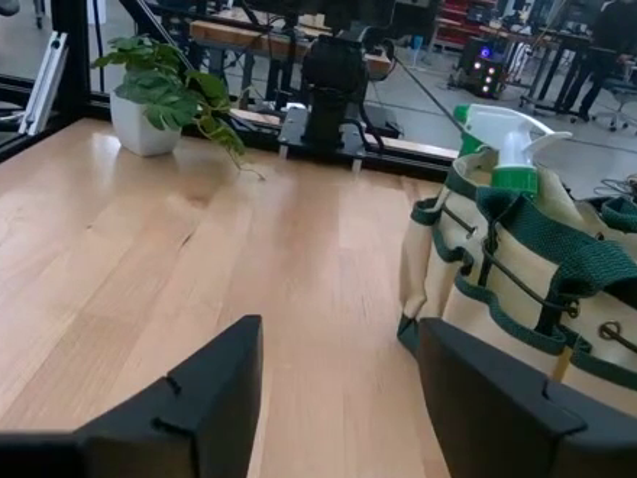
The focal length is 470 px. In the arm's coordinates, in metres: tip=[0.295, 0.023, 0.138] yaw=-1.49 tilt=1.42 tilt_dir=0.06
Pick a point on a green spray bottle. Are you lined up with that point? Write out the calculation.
Green spray bottle: pixel (495, 145)
Spot straight below the gripper: below the image
Offset right in the image ≈ 0.113 m
Offset up in the image ≈ 0.210 m
Image right, in the arm's axes = (cos(yaw), sin(yaw)) = (cos(-1.49), sin(-1.49)) = (0.081, -0.997)
Image up, in the arm's axes = (-sin(yaw), cos(yaw)) = (0.997, 0.081)
Move = offset right * image right + offset up * image up = 0.113 * (0.081, -0.997) + 0.210 * (0.997, 0.081) = (0.219, -0.096) m
Goal = tip + move = (0.295, 0.023) + (0.219, -0.096) = (0.514, -0.073) m
Length of the move = sqrt(0.219^2 + (-0.096)^2) = 0.239 m
Lined up (within 0.02 m)? 0.239 >= 0.02, so no
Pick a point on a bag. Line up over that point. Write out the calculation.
Bag: pixel (594, 313)
Spot straight below the gripper: below the image
Offset right in the image ≈ 0.132 m
Offset up in the image ≈ 0.090 m
Image right, in the arm's axes = (cos(yaw), sin(yaw)) = (cos(-1.49), sin(-1.49)) = (0.081, -0.997)
Image up, in the arm's axes = (-sin(yaw), cos(yaw)) = (0.997, 0.081)
Move = offset right * image right + offset up * image up = 0.132 * (0.081, -0.997) + 0.090 * (0.997, 0.081) = (0.100, -0.124) m
Goal = tip + move = (0.295, 0.023) + (0.100, -0.124) = (0.395, -0.101) m
Length of the move = sqrt(0.100^2 + (-0.124)^2) = 0.159 m
Lined up before the move (within 0.02 m)? 0.159 >= 0.02, so no
